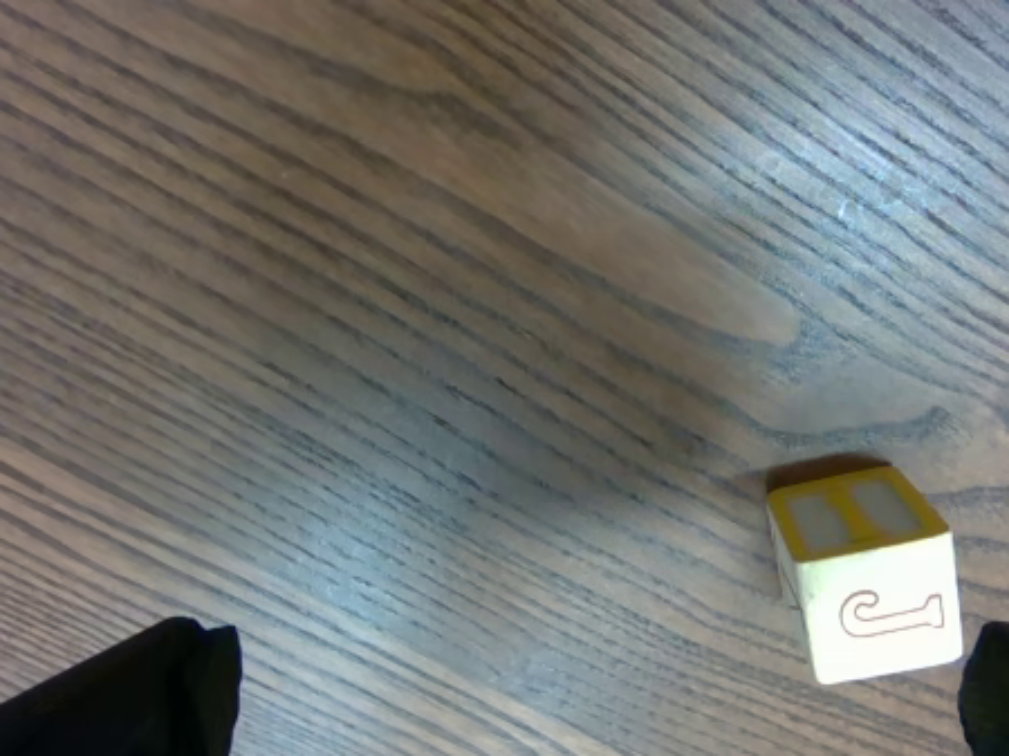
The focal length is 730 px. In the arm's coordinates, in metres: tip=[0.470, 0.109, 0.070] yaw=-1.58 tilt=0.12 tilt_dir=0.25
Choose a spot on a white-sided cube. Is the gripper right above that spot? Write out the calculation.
White-sided cube: at (862, 530)
Going straight down, the gripper lands at: (579, 446)
Gap right in the picture ≈ 0.057 m
Gap up in the picture ≈ -0.007 m
Picture right, in the arm's axes = (cos(yaw), sin(yaw)) = (cos(-1.58), sin(-1.58)) = (-0.009, -1.000)
Picture up, in the arm's axes = (-sin(yaw), cos(yaw)) = (1.000, -0.009)
Move = gap right × picture right + gap up × picture up = 0.057 × (-0.009, -1.000) + (-0.007) × (1.000, -0.009) = (-0.008, -0.057) m
New position = tip + move = (0.470, 0.109) + (-0.008, -0.057) = (0.462, 0.052) m
Length of the move = √((-0.008)² + (-0.057)²) = 0.058 m
Lined up (within 0.02 m)? 0.058 ≥ 0.02, so no
